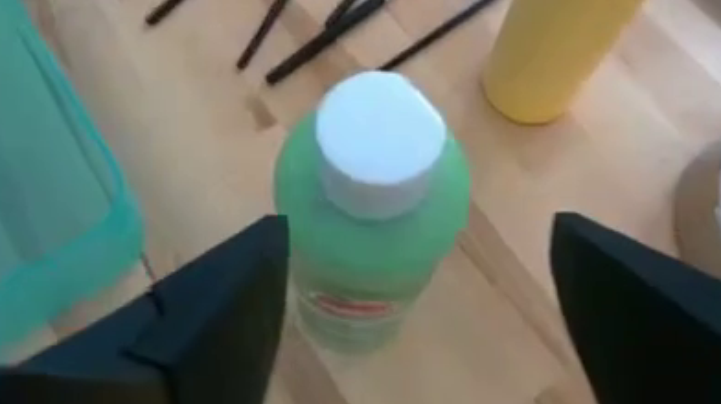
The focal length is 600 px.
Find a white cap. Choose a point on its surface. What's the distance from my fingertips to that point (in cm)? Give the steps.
Where the fingertips would meet: at (435, 243), depth ≈ 10.9 cm
White cap: at (377, 122), depth ≈ 12.4 cm
Ahead = object depth - fingertip depth = 12.4 - 10.9 = 1.5 cm
Right of the fingertips ≈ -1.0 cm
Down from the fingertips ≈ -2.2 cm
Straight-line distance = √(ahead² + right² + down²) = √(1.5² + (-1.0)² + (-2.2)²) = 2.8 cm
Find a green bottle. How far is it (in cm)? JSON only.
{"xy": [370, 168], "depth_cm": 11.9}
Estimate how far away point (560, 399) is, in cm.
25.4
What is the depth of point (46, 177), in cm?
28.1
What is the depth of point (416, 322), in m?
0.26
